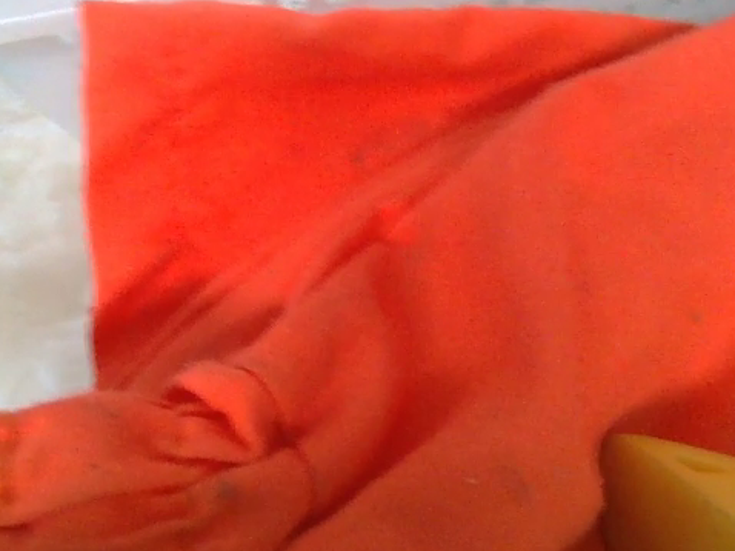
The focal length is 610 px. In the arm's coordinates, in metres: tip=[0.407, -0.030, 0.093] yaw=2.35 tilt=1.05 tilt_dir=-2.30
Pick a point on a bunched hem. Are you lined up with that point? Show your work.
Bunched hem: at (111, 480)
Where the gripper would land, going straight down: (299, 467)
Gap right in the picture ≈ -0.020 m
Gap up in the picture ≈ -0.007 m
Picture right, in the arm's axes = (cos(yaw), sin(yaw)) = (cos(2.35), sin(2.35)) = (-0.703, 0.711)
Picture up, in the arm's axes = (-sin(yaw), cos(yaw)) = (-0.711, -0.703)
Move = gap right · picture right + gap up · picture up = -0.020 · (-0.703, 0.711) + (-0.007) · (-0.711, -0.703) = (0.019, -0.009) m
Target = tip + move = (0.407, -0.030) + (0.019, -0.009) = (0.426, -0.039) m
Length of the move = √(0.019² + (-0.009)²) = 0.021 m
Lined up (within 0.02 m)? 0.021 ≥ 0.02, so no
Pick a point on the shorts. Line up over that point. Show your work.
Shorts: at (466, 248)
Where the gripper would land, going straight down: (299, 467)
Gap right in the picture ≈ 0.029 m
Gap up in the picture ≈ 0.029 m
Picture right, in the arm's axes = (cos(yaw), sin(yaw)) = (cos(2.35), sin(2.35)) = (-0.703, 0.711)
Picture up, in the arm's axes = (-sin(yaw), cos(yaw)) = (-0.711, -0.703)
Move = gap right · picture right + gap up · picture up = 0.029 · (-0.703, 0.711) + 0.029 · (-0.711, -0.703) = (-0.041, 0.000) m
Target = tip + move = (0.407, -0.030) + (-0.041, 0.000) = (0.366, -0.030) m
Length of the move = √((-0.041)² + 0.000²) = 0.041 m
Already lined up (within 0.02 m)? 0.041 ≥ 0.02, so no
